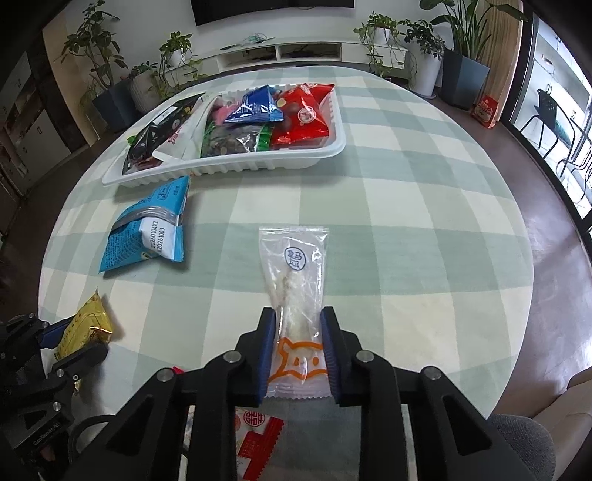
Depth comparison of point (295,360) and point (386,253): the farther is point (386,253).
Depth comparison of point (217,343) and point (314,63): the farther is point (314,63).
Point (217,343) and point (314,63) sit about 215.0 cm from each other.
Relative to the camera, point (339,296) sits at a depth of 13.4 cm.
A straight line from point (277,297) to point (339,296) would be 3.7 cm long.
